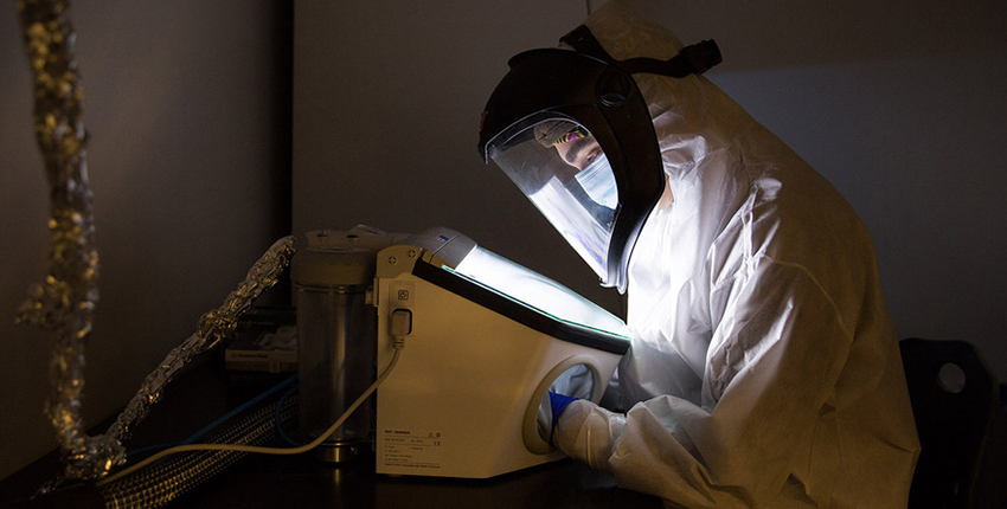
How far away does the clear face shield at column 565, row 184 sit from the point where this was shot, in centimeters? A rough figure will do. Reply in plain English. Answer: In this image, the depth of the clear face shield at column 565, row 184 is roughly 118 cm.
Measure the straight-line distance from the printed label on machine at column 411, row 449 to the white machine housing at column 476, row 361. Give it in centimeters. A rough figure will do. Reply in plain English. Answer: distance from the printed label on machine at column 411, row 449 to the white machine housing at column 476, row 361 is roughly 12 cm
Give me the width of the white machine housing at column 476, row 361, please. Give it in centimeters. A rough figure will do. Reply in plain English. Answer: Measured across, the white machine housing at column 476, row 361 comes to 29 cm.
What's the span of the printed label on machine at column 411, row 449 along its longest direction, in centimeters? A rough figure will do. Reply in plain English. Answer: The physical length of the printed label on machine at column 411, row 449 comes to roughly 7 cm.
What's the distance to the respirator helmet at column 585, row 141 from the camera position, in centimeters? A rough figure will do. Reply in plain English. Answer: The camera is separated from the respirator helmet at column 585, row 141 by 113 cm.
